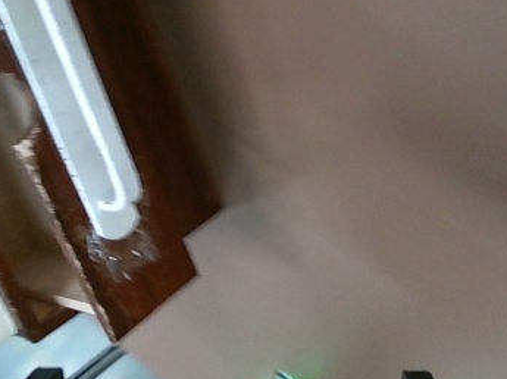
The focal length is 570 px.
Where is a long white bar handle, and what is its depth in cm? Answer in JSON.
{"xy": [50, 69], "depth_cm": 32.2}
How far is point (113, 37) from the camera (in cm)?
48.2
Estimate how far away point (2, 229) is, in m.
0.41
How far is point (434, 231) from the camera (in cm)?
41.3
